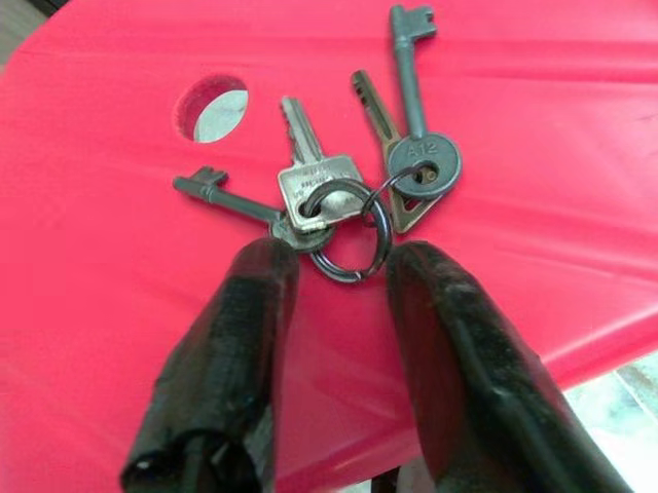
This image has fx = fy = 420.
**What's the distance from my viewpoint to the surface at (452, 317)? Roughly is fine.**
Roughly 7 cm.

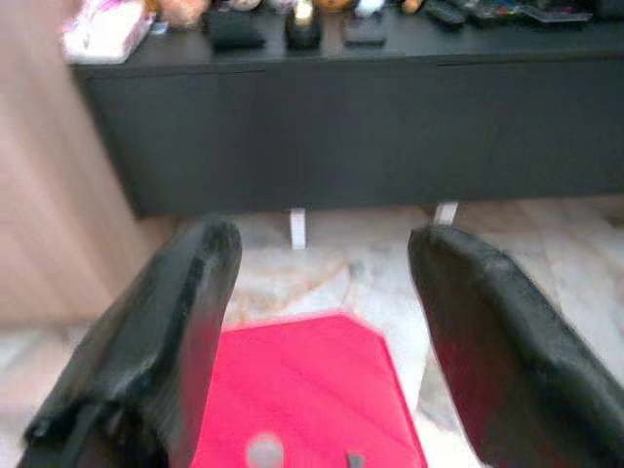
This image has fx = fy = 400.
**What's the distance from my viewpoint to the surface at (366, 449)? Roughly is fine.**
Roughly 34 cm.

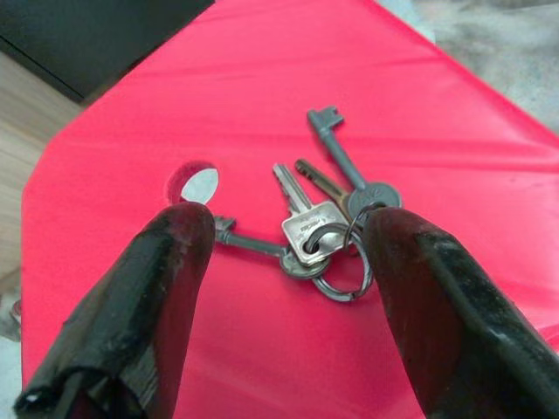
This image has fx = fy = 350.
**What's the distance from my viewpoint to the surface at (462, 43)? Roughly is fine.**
Roughly 70 cm.

